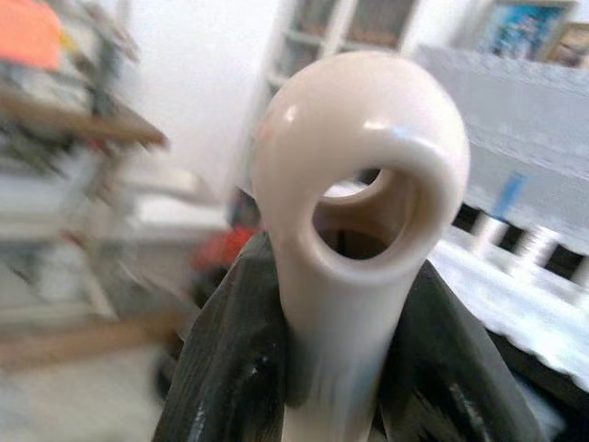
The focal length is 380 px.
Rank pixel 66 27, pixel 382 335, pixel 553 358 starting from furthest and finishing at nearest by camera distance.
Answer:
pixel 66 27 > pixel 553 358 > pixel 382 335

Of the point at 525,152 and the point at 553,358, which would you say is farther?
the point at 525,152

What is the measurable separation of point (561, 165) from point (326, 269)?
1.057 meters

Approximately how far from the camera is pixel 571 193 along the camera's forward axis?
2.882 ft

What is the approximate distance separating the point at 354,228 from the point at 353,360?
0.92 inches

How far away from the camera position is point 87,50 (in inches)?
36.33

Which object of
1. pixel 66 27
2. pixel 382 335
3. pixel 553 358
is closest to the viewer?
pixel 382 335

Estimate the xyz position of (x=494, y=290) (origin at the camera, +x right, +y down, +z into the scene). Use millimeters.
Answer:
(401, 142, 754)

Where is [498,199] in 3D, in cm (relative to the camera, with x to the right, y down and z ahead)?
(52.7, -5.6, 97.3)

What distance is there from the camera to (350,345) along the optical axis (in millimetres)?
61

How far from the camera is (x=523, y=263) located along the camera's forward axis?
778mm

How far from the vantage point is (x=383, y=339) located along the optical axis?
63 millimetres

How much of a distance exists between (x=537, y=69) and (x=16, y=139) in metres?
1.386

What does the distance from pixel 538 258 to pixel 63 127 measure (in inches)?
44.28

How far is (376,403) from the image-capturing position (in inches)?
2.87

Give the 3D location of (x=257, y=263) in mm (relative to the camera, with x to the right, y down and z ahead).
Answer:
(-8, 8, 70)

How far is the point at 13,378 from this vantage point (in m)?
0.938

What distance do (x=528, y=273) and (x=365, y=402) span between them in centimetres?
84.9

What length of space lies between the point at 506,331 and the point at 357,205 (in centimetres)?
80.3

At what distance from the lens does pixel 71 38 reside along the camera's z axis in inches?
35.30

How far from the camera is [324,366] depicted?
2.53 inches

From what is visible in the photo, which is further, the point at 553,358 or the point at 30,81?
the point at 30,81

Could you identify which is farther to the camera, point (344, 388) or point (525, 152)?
point (525, 152)
